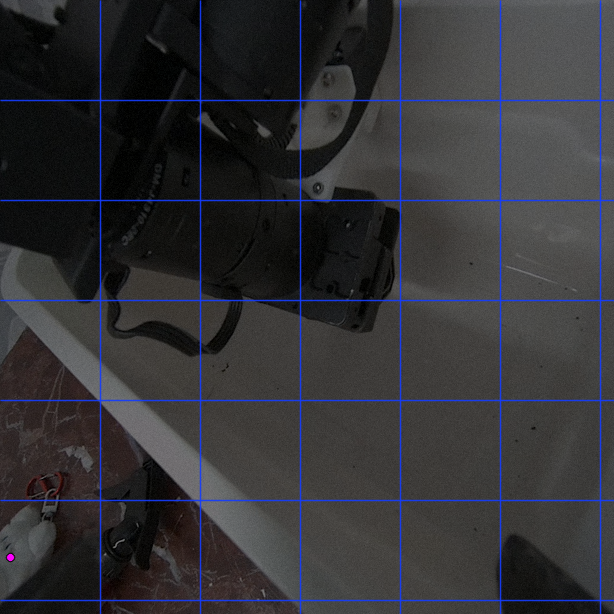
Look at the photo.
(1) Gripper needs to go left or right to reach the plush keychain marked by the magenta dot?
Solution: left
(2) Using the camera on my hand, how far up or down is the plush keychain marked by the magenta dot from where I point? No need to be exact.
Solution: down by 23 centimetres
